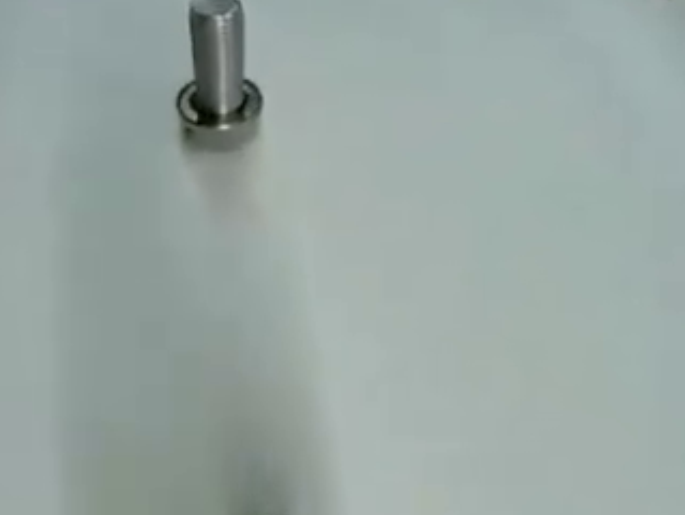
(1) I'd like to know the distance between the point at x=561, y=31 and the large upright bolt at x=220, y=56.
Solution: About 31.7 centimeters
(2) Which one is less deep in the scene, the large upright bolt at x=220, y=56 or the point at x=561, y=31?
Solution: The large upright bolt at x=220, y=56
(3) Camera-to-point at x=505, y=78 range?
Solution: About 26.0 centimeters
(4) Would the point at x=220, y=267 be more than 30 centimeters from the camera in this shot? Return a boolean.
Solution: False
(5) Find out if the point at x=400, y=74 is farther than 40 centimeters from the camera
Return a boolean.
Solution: False
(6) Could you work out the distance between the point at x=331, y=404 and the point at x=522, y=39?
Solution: About 29.6 centimeters
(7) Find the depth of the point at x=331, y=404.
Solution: About 15.0 centimeters
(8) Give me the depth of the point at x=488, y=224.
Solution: About 20.0 centimeters
